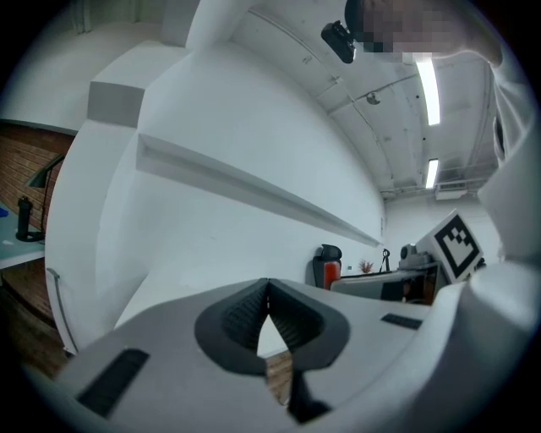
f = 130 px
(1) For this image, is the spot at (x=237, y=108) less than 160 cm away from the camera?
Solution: yep
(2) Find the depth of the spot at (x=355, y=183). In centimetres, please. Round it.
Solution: Around 186 cm.
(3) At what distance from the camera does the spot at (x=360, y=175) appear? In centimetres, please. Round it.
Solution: Close to 211 cm.
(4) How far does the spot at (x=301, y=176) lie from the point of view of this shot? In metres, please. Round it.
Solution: That's 1.04 m.
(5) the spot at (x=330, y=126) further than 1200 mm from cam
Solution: yep
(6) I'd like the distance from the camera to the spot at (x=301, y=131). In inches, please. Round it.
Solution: I'd estimate 44 in.
